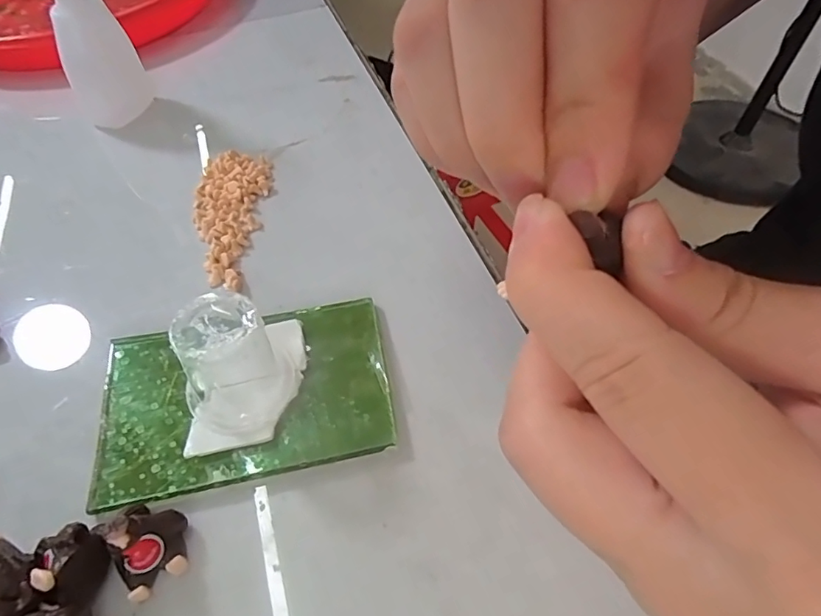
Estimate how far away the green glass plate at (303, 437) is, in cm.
19.0
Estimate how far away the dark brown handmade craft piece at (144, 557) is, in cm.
15.3
